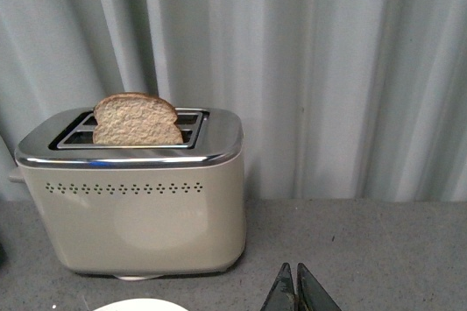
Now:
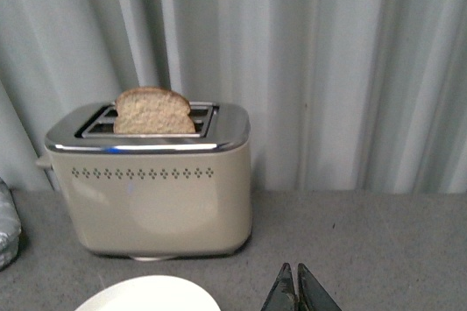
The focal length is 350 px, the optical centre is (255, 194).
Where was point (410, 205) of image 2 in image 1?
[413, 215]
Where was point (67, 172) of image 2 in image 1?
[41, 187]
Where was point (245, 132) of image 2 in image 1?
[238, 142]
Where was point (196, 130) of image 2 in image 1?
[184, 140]
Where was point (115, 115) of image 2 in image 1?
[94, 123]
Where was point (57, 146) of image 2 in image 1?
[29, 159]
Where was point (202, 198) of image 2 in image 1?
[191, 214]
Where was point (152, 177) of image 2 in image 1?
[135, 192]
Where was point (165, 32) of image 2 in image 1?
[151, 32]
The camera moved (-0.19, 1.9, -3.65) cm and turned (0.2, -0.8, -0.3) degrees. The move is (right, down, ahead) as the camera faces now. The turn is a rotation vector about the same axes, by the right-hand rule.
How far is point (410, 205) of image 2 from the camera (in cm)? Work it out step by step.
Same point in image 1: (413, 215)
Lens distortion: small
Without the rotation = (413, 215) rotated by (-0.2, 0.8, 0.3) degrees = (419, 217)
Disparity in y = 217 − 205 = 12 px
Pixels from centre = 217 − 194 = 23 px
Depth = (focal length × move down − pixels from centre × move ahead) ÷ disparity = (350 × 1.9 − 23 × (-3.65)) ÷ 12 = (665 − (-83.95)) ÷ 12 = 748.95 ÷ 12 = 62.4 cm
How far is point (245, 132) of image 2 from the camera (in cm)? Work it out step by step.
Same point in image 1: (238, 142)
Lens distortion: small
Without the rotation = (238, 142) rotated by (-0.2, 0.8, 0.3) degrees = (243, 143)
Disparity in y = 143 − 132 = 11 px
Pixels from centre = 143 − 194 = -51 px
Depth = (focal length × move down − pixels from centre × move ahead) ÷ disparity = (350 × 1.9 − (-51) × (-3.65)) ÷ 11 = (665 − 186.15) ÷ 11 = 478.85 ÷ 11 = 43.5 cm
